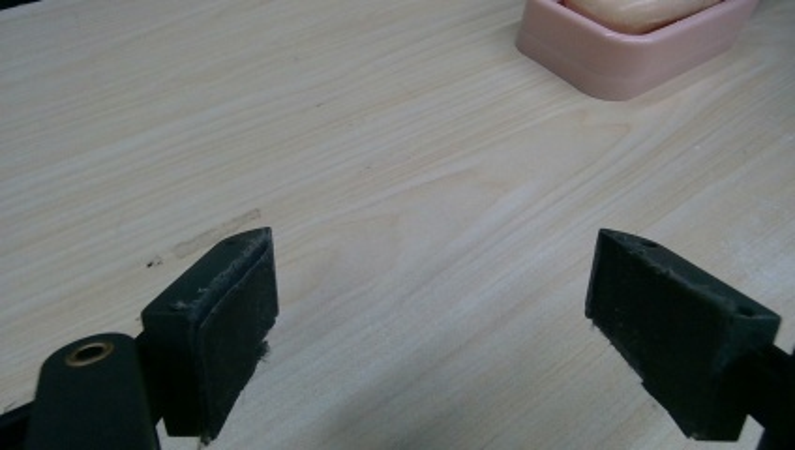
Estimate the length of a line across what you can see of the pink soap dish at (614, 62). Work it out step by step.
Actual size ≈ 12.3 cm
Opposite edges: (520, 49), (726, 49)
Size in pixels = 726 − 520 = 206 px
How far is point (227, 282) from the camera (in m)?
0.07
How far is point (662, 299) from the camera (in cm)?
7.5
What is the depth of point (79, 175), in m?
0.20
